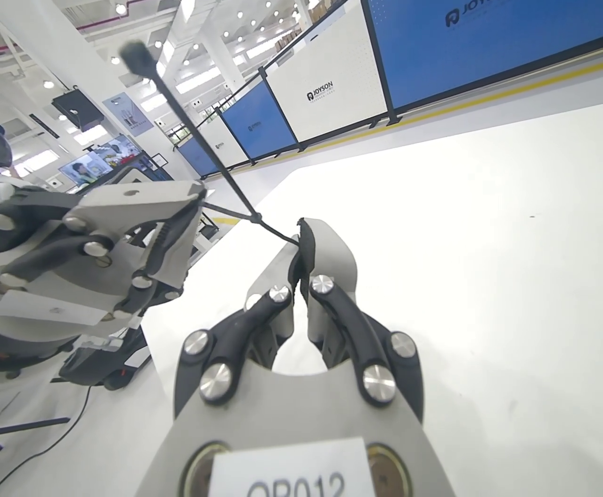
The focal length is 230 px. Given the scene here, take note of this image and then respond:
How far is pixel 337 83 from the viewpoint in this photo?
2.245m

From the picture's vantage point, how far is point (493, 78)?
1632 millimetres

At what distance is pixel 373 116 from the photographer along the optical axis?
2.294 meters

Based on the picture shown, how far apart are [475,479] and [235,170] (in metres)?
4.563

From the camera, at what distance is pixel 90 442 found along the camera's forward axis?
112.7 cm

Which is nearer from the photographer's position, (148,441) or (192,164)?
(148,441)

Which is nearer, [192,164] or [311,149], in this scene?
[311,149]

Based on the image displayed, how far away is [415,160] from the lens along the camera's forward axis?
39.5cm

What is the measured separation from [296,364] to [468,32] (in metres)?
2.375

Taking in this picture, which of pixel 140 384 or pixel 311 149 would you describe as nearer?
pixel 140 384

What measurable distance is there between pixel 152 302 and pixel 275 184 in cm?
262.0

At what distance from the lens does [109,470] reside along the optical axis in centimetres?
95.1

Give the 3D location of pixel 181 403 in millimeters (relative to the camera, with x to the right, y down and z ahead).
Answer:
(-34, 46, 57)

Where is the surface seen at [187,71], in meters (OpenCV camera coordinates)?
(-2.807, -3.924, 5.005)

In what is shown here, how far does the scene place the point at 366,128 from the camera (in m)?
2.397

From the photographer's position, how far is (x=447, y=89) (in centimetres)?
181.4

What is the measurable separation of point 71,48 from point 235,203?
3.443 meters
